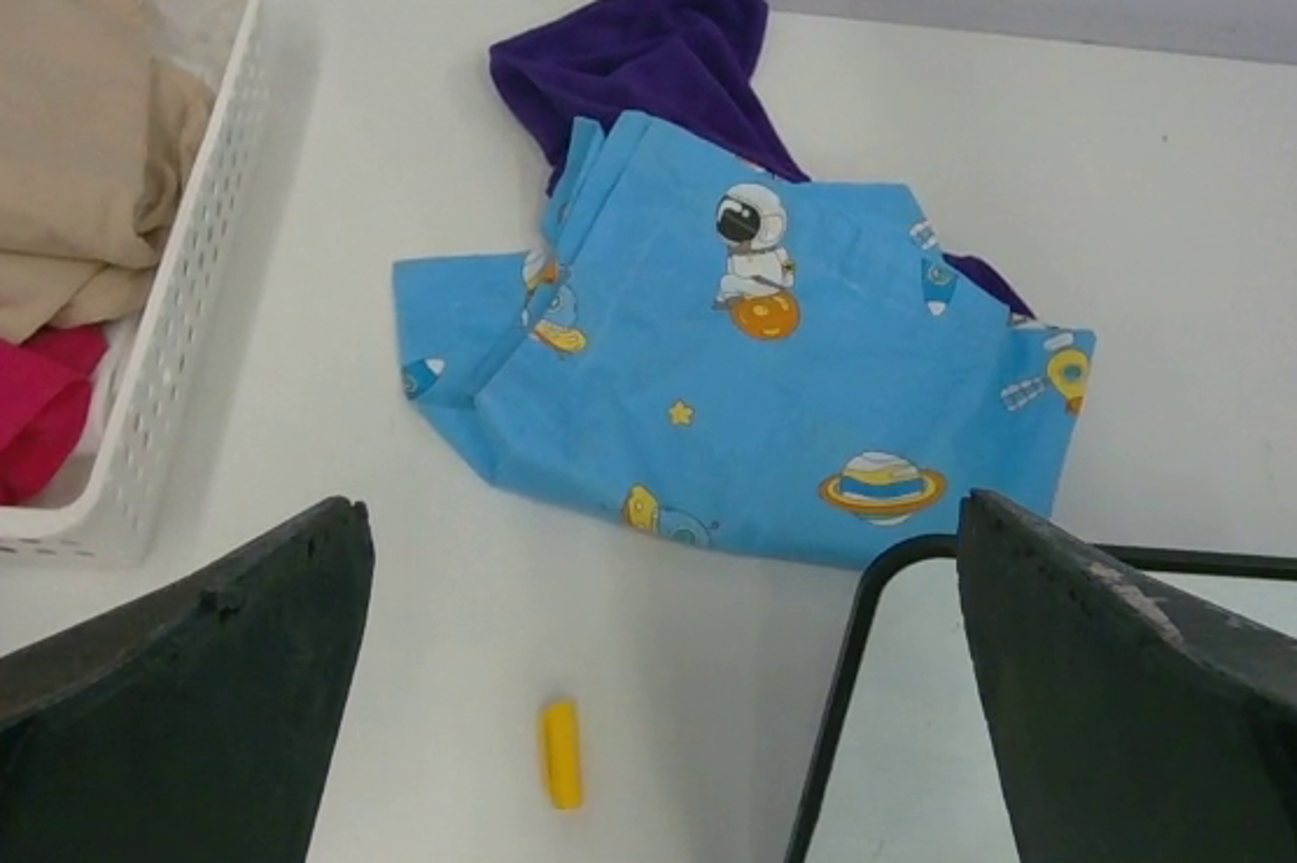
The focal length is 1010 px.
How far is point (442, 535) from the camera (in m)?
0.449
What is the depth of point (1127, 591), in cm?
10.2
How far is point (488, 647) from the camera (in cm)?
43.0
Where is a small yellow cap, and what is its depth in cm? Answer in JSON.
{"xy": [561, 752], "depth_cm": 40.7}
